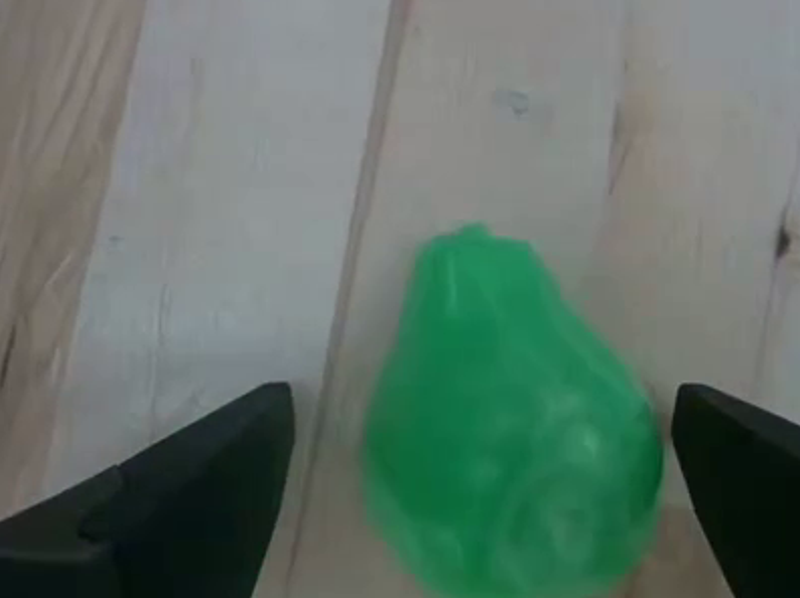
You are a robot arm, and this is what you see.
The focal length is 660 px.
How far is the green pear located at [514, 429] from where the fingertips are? Roughly 1.6 centimeters.
